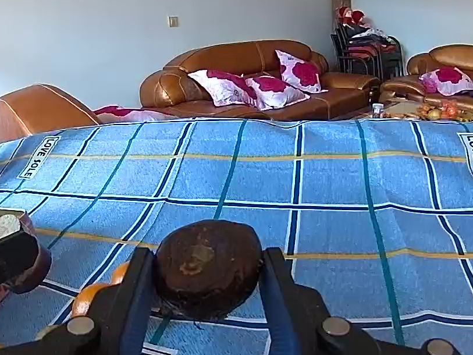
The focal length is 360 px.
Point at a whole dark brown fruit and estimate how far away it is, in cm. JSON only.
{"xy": [207, 264], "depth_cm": 10.5}
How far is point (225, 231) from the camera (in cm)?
11.4
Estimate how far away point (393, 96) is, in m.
2.93
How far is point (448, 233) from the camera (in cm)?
27.0
